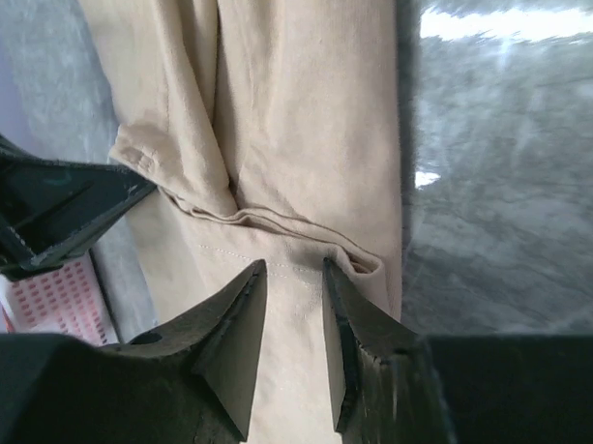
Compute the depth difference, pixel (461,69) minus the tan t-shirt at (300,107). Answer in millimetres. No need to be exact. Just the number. -29
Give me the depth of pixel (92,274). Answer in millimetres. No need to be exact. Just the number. 522
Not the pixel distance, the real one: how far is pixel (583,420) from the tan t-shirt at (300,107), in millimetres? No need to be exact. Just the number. 109
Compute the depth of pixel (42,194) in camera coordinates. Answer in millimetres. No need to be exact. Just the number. 230
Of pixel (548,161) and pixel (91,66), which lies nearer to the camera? pixel (548,161)
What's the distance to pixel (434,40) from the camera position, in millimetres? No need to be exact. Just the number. 95
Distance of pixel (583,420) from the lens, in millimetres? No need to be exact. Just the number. 29
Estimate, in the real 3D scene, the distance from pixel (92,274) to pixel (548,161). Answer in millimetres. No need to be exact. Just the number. 557
